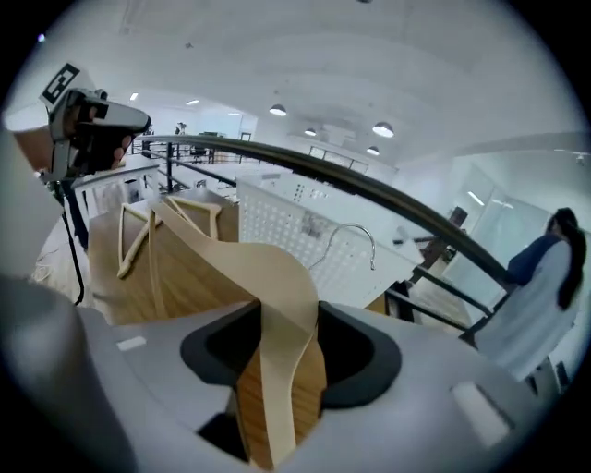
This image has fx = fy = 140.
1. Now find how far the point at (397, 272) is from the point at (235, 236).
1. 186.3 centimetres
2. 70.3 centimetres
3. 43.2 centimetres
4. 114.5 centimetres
3
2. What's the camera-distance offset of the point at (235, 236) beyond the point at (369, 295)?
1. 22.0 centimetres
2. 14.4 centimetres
1
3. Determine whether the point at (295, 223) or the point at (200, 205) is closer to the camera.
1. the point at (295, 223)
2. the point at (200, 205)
1
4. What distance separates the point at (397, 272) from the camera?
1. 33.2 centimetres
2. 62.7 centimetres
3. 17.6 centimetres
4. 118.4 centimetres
3
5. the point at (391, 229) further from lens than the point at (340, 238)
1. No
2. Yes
2
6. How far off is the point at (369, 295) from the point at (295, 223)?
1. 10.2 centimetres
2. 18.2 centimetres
2
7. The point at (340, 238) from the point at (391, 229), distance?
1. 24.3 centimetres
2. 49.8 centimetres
1
